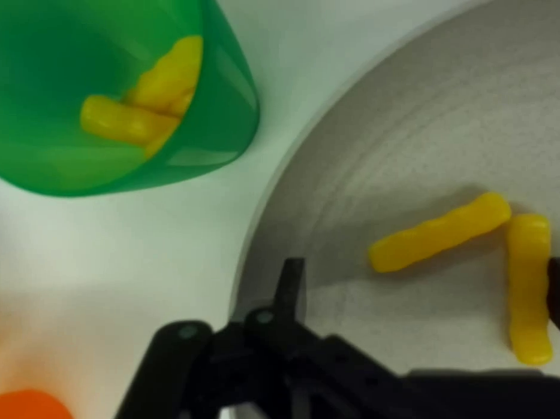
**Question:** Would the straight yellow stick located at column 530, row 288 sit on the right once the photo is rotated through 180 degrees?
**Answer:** No

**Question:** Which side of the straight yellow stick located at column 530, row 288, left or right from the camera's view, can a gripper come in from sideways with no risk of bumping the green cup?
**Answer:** Right

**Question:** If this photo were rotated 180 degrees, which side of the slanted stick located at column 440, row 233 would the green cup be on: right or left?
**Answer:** Right

